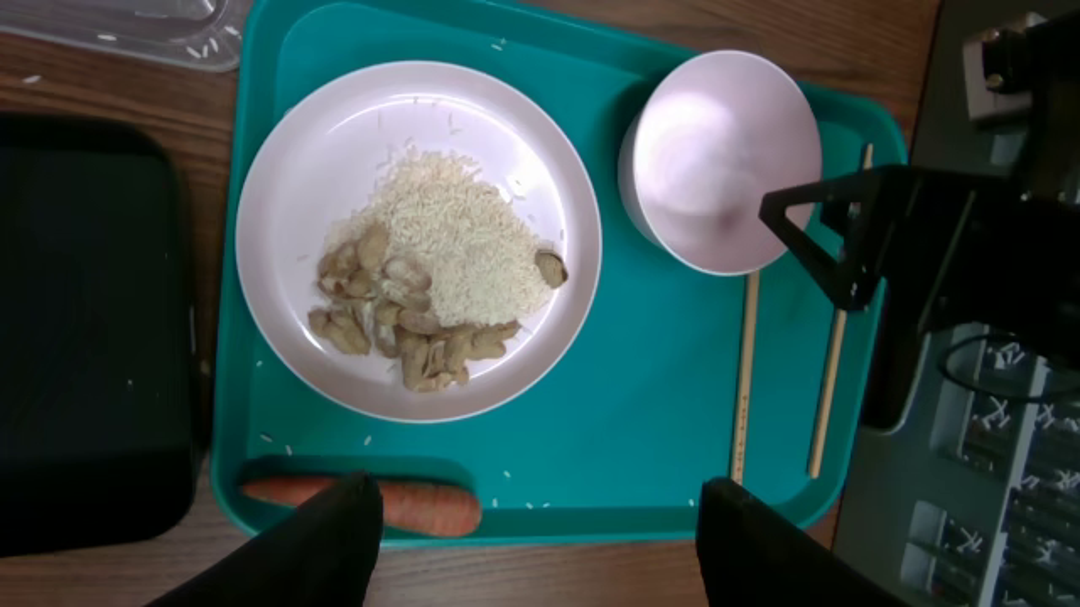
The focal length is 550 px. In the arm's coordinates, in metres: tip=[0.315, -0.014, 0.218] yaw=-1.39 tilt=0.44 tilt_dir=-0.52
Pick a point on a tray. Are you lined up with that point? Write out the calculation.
Tray: pixel (586, 461)
Spot straight below the gripper: (427, 320)
Offset right in the picture ≈ 0.100 m
Offset up in the picture ≈ -0.097 m
Picture right, in the arm's axes = (cos(yaw), sin(yaw)) = (cos(-1.39), sin(-1.39)) = (0.180, -0.984)
Picture up, in the arm's axes = (-sin(yaw), cos(yaw)) = (0.984, 0.180)
Move = offset right * picture right + offset up * picture up = 0.100 * (0.180, -0.984) + (-0.097) * (0.984, 0.180) = (-0.077, -0.116) m
New position = tip + move = (0.315, -0.014) + (-0.077, -0.116) = (0.238, -0.130) m
Length of the move = sqrt((-0.077)^2 + (-0.116)^2) = 0.139 m
Lined up (within 0.02 m)? 0.139 >= 0.02, so no
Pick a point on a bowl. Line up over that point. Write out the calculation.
Bowl: pixel (721, 144)
Spot straight below the gripper: (427, 320)
Offset right in the picture ≈ 0.181 m
Offset up in the picture ≈ 0.103 m
Picture right, in the arm's axes = (cos(yaw), sin(yaw)) = (cos(-1.39), sin(-1.39)) = (0.180, -0.984)
Picture up, in the arm's axes = (-sin(yaw), cos(yaw)) = (0.984, 0.180)
Move = offset right * picture right + offset up * picture up = 0.181 * (0.180, -0.984) + 0.103 * (0.984, 0.180) = (0.134, -0.160) m
New position = tip + move = (0.315, -0.014) + (0.134, -0.160) = (0.449, -0.174) m
Length of the move = sqrt(0.134^2 + (-0.160)^2) = 0.209 m
Lined up before the move (within 0.02 m)? 0.209 >= 0.02, so no
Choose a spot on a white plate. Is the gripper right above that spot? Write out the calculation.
White plate: pixel (432, 107)
Spot straight below the gripper: (427, 320)
Offset right in the picture ≈ 0.004 m
Offset up in the picture ≈ 0.111 m
Picture right, in the arm's axes = (cos(yaw), sin(yaw)) = (cos(-1.39), sin(-1.39)) = (0.180, -0.984)
Picture up, in the arm's axes = (-sin(yaw), cos(yaw)) = (0.984, 0.180)
Move = offset right * picture right + offset up * picture up = 0.004 * (0.180, -0.984) + 0.111 * (0.984, 0.180) = (0.110, 0.016) m
New position = tip + move = (0.315, -0.014) + (0.110, 0.016) = (0.425, 0.002) m
Length of the move = sqrt(0.110^2 + 0.016^2) = 0.111 m
Lined up (within 0.02 m)? 0.111 >= 0.02, so no
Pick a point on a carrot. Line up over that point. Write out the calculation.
Carrot: pixel (429, 508)
Spot straight below the gripper: (427, 320)
Offset right in the picture ≈ -0.001 m
Offset up in the picture ≈ -0.106 m
Picture right, in the arm's axes = (cos(yaw), sin(yaw)) = (cos(-1.39), sin(-1.39)) = (0.180, -0.984)
Picture up, in the arm's axes = (-sin(yaw), cos(yaw)) = (0.984, 0.180)
Move = offset right * picture right + offset up * picture up = -0.001 * (0.180, -0.984) + (-0.106) * (0.984, 0.180) = (-0.104, -0.018) m
New position = tip + move = (0.315, -0.014) + (-0.104, -0.018) = (0.211, -0.032) m
Length of the move = sqrt((-0.104)^2 + (-0.018)^2) = 0.106 m
Lined up before the move (within 0.02 m)? 0.106 >= 0.02, so no
